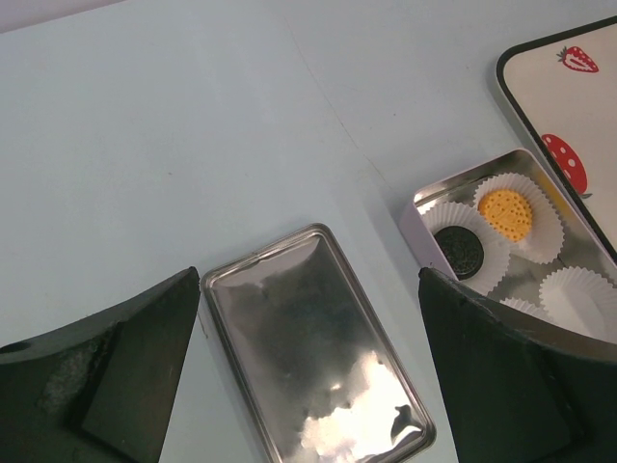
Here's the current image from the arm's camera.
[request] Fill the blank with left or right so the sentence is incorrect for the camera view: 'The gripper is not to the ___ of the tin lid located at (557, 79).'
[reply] Left.
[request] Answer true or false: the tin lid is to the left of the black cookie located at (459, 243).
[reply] False.
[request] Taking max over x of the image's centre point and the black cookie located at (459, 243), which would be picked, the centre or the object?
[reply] The object.
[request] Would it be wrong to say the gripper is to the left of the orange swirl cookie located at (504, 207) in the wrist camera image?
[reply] No.
